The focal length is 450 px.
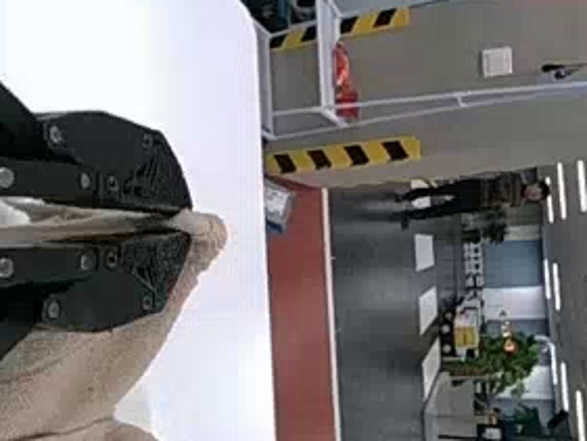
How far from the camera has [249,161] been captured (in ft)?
1.942

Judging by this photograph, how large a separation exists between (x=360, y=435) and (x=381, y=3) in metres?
3.158

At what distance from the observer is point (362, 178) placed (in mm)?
2617

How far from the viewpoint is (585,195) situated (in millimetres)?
7162

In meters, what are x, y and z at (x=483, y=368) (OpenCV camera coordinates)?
(3.465, 2.708, 7.882)

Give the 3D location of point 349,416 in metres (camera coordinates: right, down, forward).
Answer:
(0.436, 1.498, 3.406)

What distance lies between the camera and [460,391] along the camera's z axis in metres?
8.378

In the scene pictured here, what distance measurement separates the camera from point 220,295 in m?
0.517

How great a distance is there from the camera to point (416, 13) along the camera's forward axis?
6.697 feet

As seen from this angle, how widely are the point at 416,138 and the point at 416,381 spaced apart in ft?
15.376

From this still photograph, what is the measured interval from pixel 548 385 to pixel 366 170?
36.806 ft

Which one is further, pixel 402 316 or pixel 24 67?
pixel 402 316

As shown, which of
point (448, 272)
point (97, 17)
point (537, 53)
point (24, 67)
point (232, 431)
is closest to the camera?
point (24, 67)

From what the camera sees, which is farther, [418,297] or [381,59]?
[418,297]

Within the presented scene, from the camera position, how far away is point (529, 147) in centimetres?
196.3

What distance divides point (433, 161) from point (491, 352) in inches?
295.52

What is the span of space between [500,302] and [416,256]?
6.379 metres

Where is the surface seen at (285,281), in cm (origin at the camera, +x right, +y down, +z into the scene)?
(-3.9, 34.4, 258.5)

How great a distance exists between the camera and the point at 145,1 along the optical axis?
44.0 centimetres

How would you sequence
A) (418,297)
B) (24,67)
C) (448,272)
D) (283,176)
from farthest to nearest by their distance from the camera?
(448,272)
(418,297)
(283,176)
(24,67)

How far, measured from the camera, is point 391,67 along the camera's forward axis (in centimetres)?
206.8

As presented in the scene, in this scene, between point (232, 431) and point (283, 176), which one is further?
point (283, 176)

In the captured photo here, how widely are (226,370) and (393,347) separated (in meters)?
4.580
